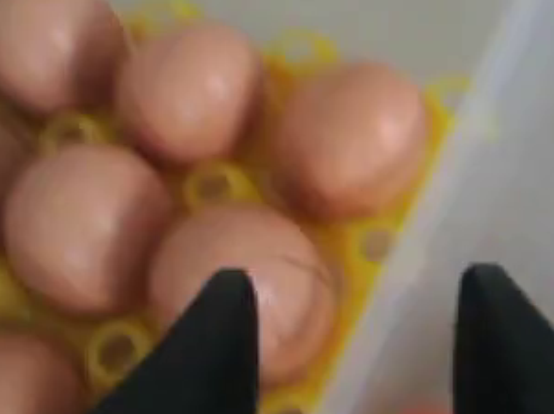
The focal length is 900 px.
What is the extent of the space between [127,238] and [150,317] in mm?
25

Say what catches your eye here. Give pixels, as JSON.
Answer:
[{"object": "tray egg", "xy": [253, 273]}]

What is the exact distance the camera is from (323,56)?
0.854ft

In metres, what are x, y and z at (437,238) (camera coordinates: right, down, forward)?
(0.049, 0.010, 0.278)

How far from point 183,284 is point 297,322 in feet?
0.091

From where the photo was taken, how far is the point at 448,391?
25.9cm

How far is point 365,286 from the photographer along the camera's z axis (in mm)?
231

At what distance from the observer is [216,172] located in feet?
0.810

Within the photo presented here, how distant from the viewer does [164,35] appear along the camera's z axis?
9.77 inches

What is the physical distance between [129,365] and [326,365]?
0.048 m

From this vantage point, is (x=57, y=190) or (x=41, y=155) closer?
(x=57, y=190)

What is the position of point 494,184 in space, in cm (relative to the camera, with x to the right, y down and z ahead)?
(6.7, -0.7, 27.9)

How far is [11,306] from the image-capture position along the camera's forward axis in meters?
0.250

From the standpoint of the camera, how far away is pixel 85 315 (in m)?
0.240

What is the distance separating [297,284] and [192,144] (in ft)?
0.163

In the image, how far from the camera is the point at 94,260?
0.227m

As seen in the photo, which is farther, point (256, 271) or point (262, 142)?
point (262, 142)
